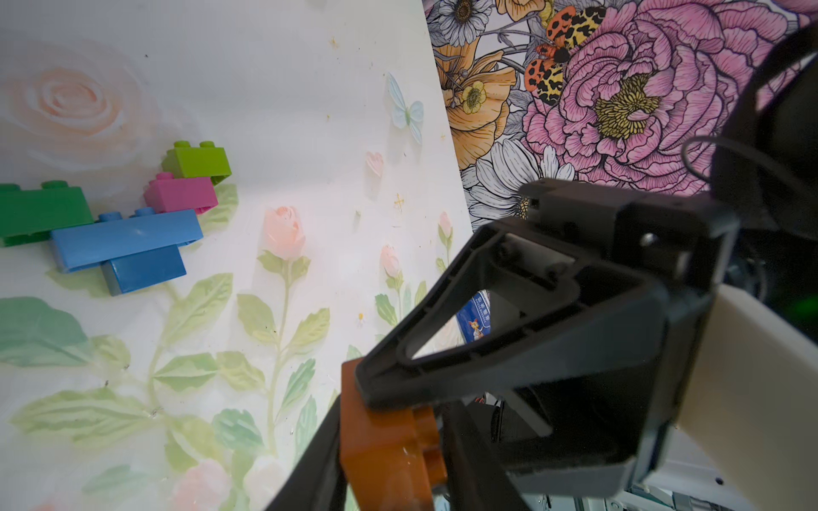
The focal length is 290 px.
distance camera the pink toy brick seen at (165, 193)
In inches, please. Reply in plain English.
The pink toy brick seen at (165, 193) is at a depth of 7.2 in.
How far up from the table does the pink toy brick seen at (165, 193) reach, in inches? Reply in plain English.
As it sits, the pink toy brick seen at (165, 193) is 1.3 in tall.
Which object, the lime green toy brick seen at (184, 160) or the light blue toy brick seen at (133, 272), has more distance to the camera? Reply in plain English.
Comparing the light blue toy brick seen at (133, 272) and the lime green toy brick seen at (184, 160), the more distant object is the lime green toy brick.
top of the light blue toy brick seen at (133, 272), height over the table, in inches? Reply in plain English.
Measured up from the table, the highest point of the light blue toy brick seen at (133, 272) is at 1.2 in.
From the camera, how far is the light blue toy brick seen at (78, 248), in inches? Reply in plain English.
The distance from the camera to the light blue toy brick seen at (78, 248) is 5.9 in.
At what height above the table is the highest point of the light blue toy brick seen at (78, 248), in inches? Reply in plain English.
The top of the light blue toy brick seen at (78, 248) is 1.3 in above the table.
